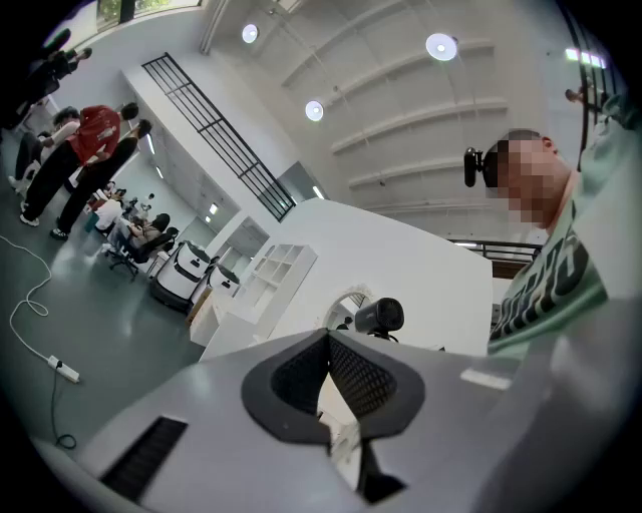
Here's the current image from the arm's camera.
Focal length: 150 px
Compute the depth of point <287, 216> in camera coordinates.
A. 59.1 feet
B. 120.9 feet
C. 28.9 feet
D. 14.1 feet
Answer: D.
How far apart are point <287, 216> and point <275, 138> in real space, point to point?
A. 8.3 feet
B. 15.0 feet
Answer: A.
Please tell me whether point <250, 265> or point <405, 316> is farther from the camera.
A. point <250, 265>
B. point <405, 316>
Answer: A.
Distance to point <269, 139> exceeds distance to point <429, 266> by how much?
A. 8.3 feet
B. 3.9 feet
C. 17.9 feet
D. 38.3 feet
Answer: A.
